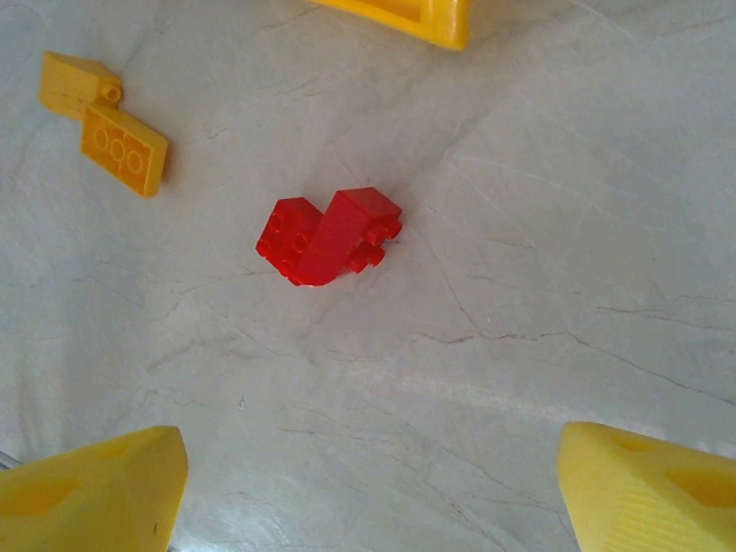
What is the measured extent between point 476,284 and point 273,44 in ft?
0.503

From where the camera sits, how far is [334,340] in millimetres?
245

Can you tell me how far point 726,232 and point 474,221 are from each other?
8.7 centimetres

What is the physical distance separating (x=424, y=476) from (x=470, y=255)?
4.75 inches

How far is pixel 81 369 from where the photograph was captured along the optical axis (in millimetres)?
387

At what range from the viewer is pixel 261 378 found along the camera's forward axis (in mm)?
279

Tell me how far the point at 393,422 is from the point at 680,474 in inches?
6.98

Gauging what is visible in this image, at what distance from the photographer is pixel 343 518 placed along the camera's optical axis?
27.1 cm

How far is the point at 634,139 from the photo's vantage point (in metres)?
0.159

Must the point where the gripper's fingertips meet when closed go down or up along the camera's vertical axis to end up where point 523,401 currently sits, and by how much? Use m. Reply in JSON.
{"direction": "down", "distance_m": 0.020}

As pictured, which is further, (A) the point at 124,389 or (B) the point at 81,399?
(B) the point at 81,399

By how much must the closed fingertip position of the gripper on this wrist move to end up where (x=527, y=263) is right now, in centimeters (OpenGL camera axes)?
(6.7, 4.1, -9.4)

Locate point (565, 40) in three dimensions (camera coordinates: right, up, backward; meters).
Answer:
(0.073, 0.086, -0.162)

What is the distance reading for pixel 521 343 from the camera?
195 millimetres

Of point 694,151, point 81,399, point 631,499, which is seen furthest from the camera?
point 81,399

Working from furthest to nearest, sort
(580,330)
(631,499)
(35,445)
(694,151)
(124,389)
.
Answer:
(35,445) → (124,389) → (580,330) → (694,151) → (631,499)

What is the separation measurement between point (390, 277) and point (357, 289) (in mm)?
20

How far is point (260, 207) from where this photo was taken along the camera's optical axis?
249mm

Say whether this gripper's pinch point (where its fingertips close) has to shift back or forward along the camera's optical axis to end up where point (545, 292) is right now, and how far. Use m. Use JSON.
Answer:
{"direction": "forward", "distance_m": 0.092}

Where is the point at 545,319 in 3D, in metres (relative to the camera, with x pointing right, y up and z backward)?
(0.076, -0.017, -0.187)

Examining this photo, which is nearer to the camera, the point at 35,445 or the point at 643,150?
the point at 643,150

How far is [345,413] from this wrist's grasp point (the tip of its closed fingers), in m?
0.165

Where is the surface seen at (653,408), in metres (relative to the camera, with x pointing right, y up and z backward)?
(0.114, -0.051, -0.175)

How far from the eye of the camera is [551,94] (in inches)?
6.63

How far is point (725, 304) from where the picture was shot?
156mm

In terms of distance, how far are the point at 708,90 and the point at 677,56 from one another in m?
0.015
